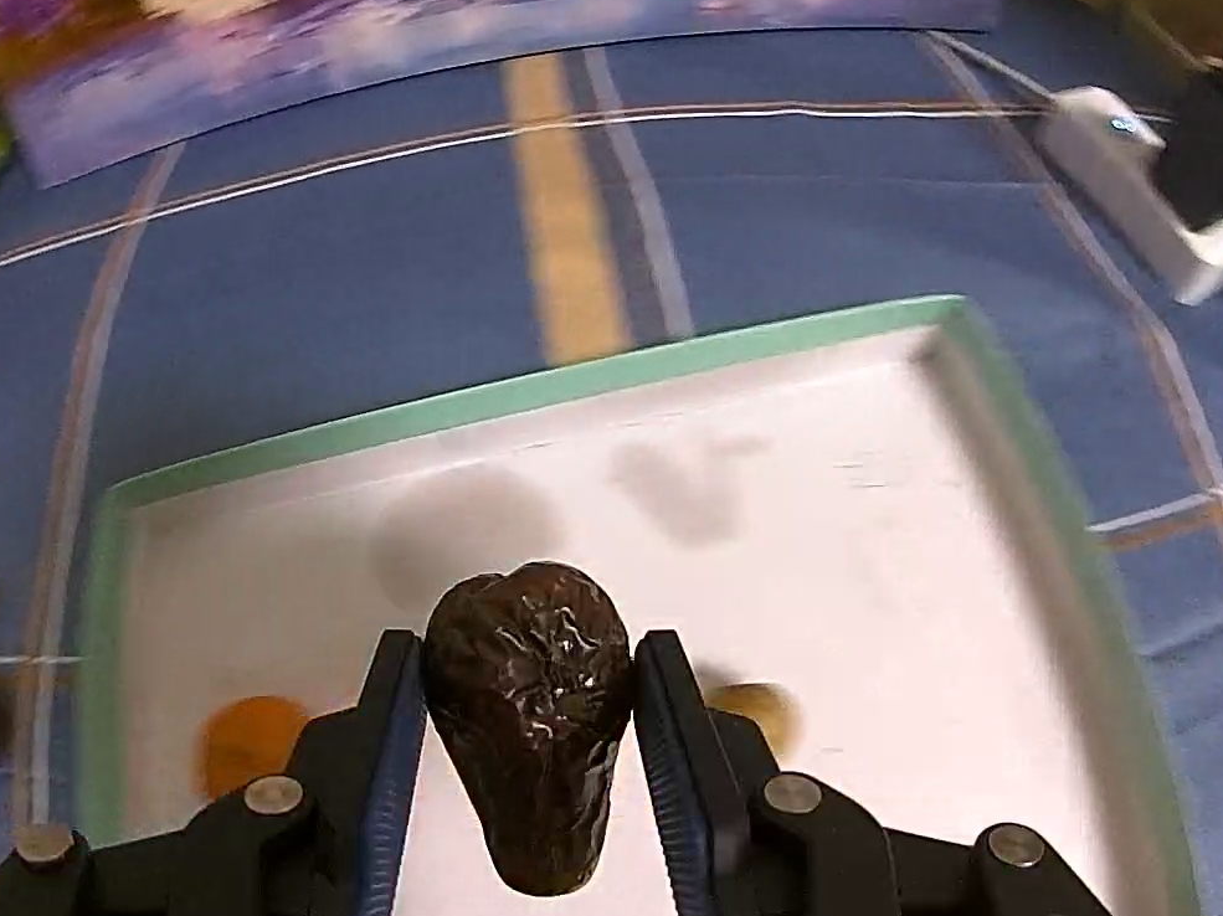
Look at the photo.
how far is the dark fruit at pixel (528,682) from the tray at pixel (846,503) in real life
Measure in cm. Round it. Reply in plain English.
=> The segment joining the tray at pixel (846,503) and the dark fruit at pixel (528,682) has a length of 15 cm.
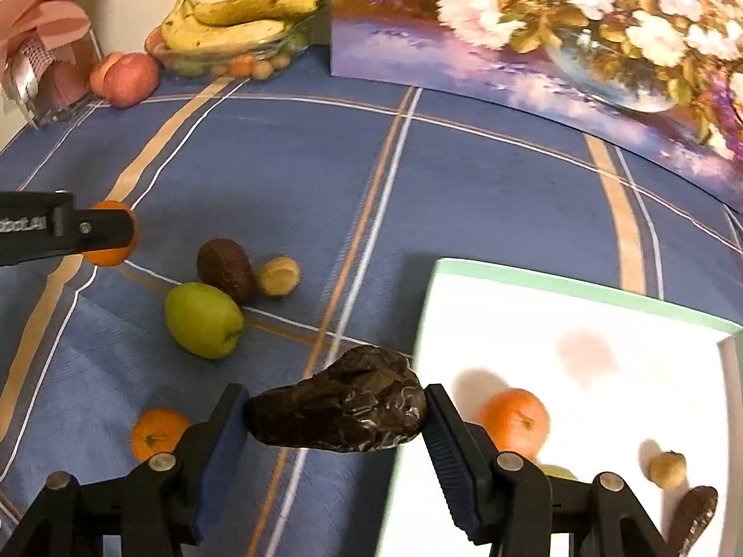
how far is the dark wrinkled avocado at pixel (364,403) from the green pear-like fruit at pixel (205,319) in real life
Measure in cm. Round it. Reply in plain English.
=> The segment joining the green pear-like fruit at pixel (205,319) and the dark wrinkled avocado at pixel (364,403) has a length of 12 cm.
